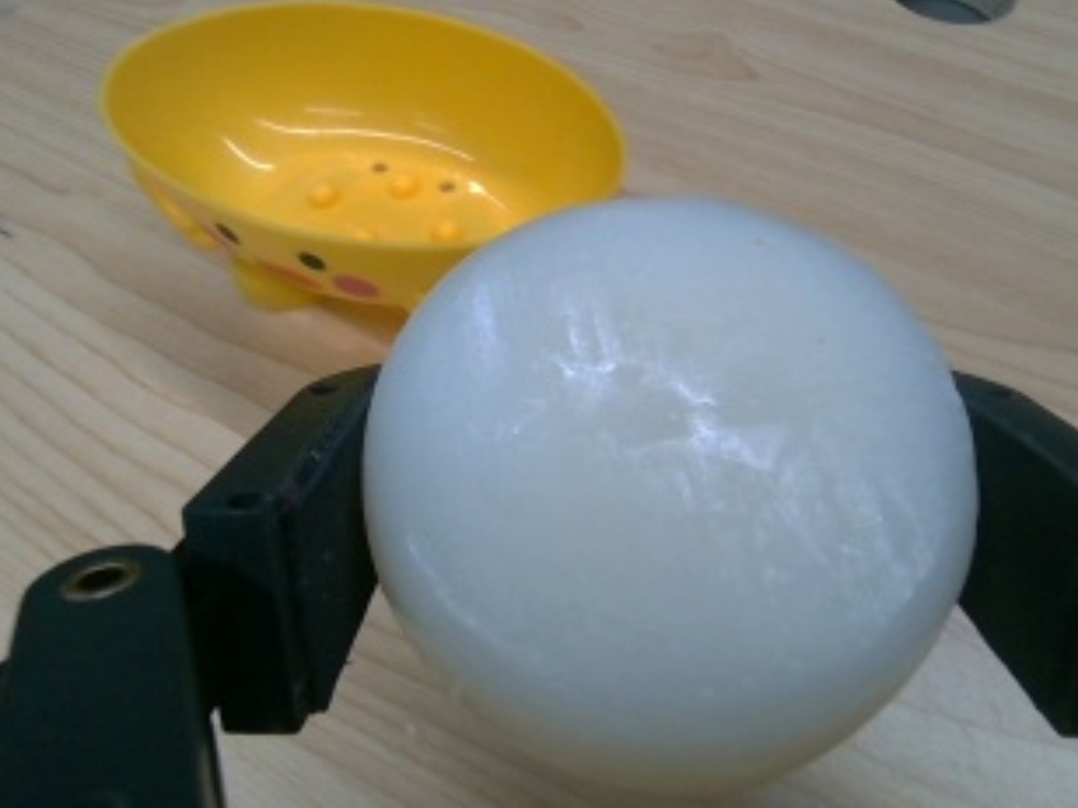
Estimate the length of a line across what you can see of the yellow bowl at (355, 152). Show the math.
Actual size: about 8.6 cm
Edge pixels: (188, 238), (501, 39)
Size in pixels = sqrt((501 - 188)^2 + (238 - 39)^2) = 371 px
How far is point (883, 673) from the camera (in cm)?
6.8
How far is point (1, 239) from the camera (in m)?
0.226
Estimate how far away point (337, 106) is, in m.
0.201
